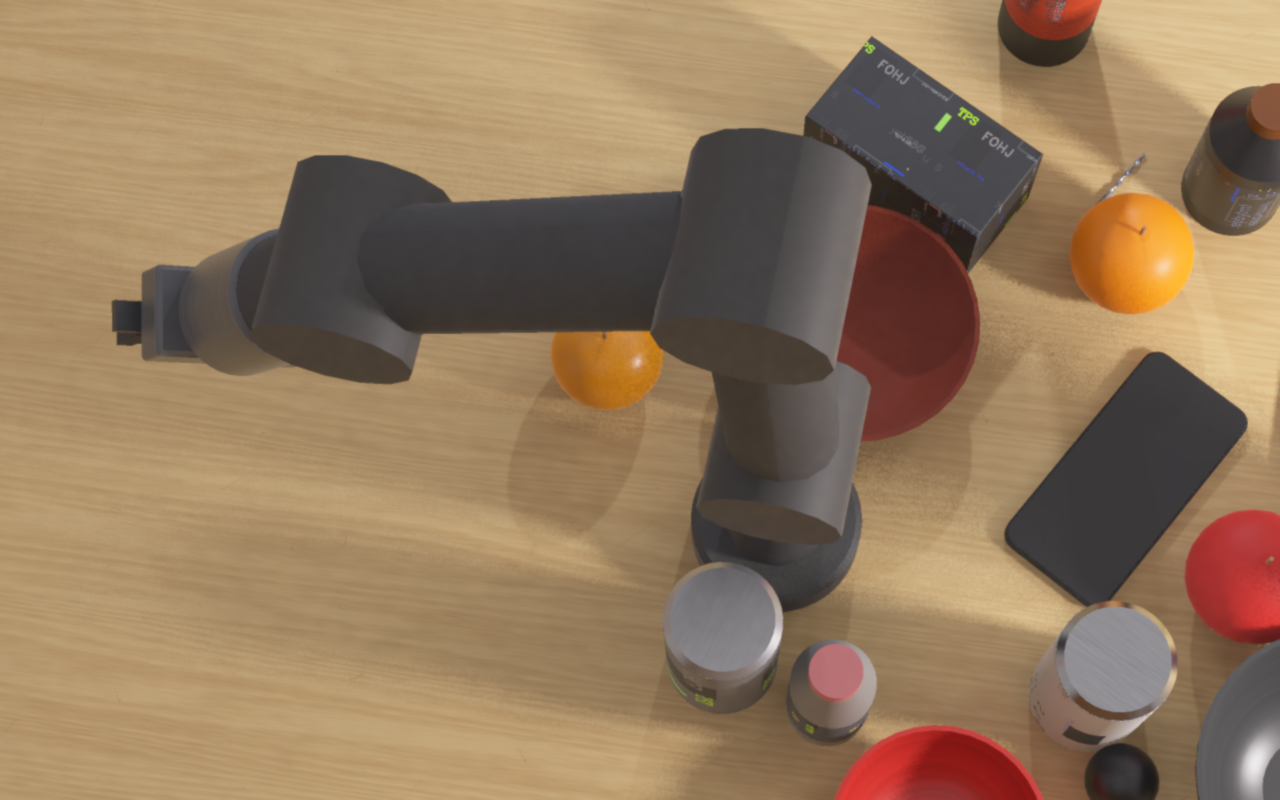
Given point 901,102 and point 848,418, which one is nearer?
point 848,418

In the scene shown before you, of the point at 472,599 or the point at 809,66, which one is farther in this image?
the point at 809,66

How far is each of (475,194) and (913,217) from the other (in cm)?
27.8

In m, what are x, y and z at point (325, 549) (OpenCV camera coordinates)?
(-0.191, 0.091, 1.446)

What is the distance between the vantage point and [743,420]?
3.706ft

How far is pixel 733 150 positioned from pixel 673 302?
6.8cm

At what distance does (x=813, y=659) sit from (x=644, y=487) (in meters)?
0.195

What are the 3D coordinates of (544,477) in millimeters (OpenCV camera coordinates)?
(-58, 47, 1455)

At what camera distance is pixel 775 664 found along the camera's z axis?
1.361 m

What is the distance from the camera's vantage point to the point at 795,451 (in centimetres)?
116.9

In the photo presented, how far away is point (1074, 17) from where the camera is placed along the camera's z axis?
1.459 meters

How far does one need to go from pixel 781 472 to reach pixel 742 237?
0.263m

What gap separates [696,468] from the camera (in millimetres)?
1454

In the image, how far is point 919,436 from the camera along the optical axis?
1456 mm

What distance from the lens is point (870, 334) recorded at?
4.829ft

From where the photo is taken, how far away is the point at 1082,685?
4.220 feet

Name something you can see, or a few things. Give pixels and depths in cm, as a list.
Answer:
- phone (1125, 479): 143.6 cm

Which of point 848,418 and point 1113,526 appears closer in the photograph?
point 848,418
